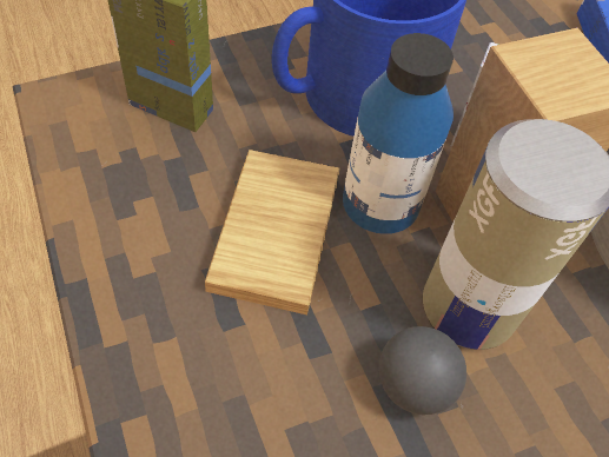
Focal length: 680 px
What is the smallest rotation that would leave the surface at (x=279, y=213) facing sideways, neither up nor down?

~90 deg

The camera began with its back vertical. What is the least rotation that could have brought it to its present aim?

~57 deg

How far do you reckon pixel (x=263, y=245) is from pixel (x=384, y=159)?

~86 mm

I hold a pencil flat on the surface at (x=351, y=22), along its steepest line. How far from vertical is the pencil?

~0 deg

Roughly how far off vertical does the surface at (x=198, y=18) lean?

~0 deg

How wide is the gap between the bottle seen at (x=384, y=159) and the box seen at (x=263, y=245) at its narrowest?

~5 mm

